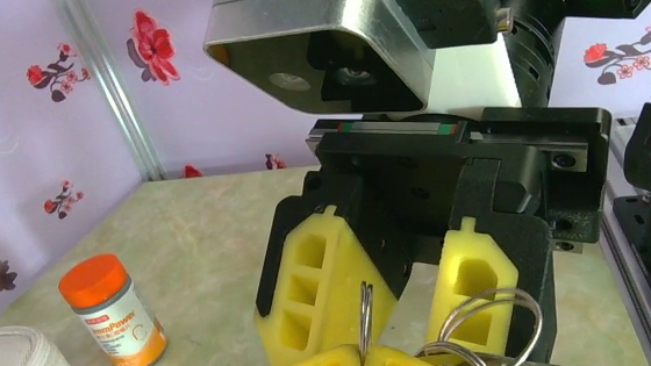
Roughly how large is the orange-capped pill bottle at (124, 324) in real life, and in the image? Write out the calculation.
True size ≈ 11.6 cm
Opposite edges: (80, 263), (153, 363)
Apparent size = √((153 − 80)² + (363 − 263)²) = 124 px
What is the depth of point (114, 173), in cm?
79.3
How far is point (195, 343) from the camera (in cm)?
45.3
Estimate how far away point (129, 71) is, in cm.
77.8
